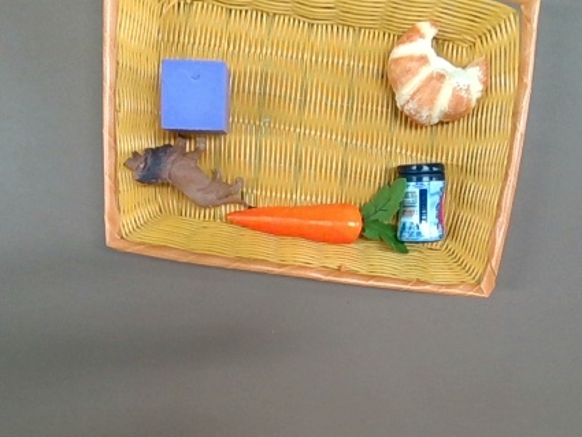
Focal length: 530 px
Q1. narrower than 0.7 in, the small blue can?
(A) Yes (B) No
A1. B

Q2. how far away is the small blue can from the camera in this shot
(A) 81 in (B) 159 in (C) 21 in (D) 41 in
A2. C

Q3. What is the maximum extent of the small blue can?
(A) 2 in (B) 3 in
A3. B

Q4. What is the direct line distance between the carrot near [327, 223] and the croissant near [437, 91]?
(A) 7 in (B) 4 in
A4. A

